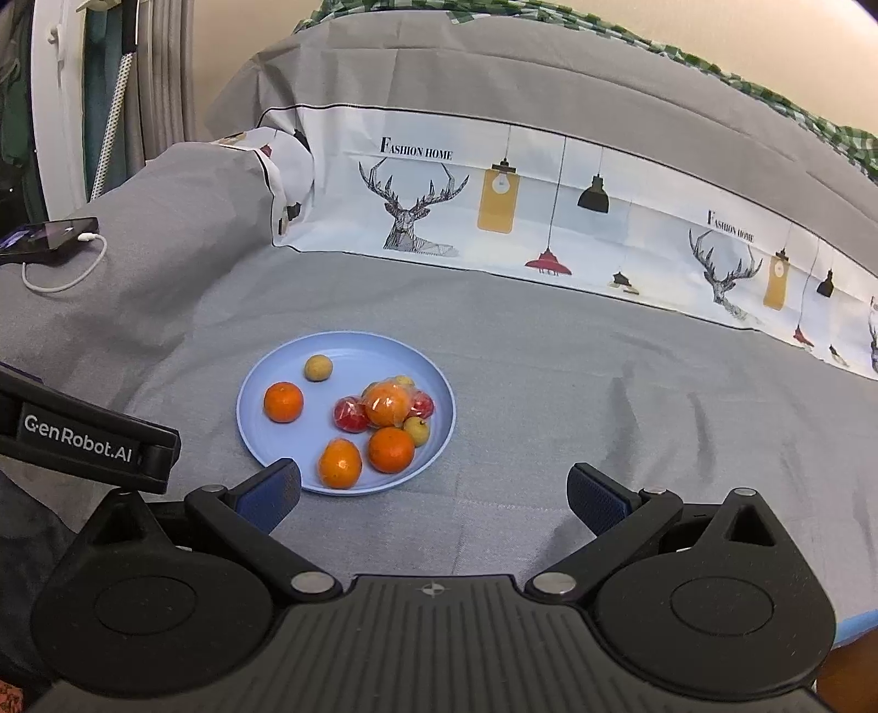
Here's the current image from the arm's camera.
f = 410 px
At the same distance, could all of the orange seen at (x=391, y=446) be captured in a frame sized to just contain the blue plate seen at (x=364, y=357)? yes
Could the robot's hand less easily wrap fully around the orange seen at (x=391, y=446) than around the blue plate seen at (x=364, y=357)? no
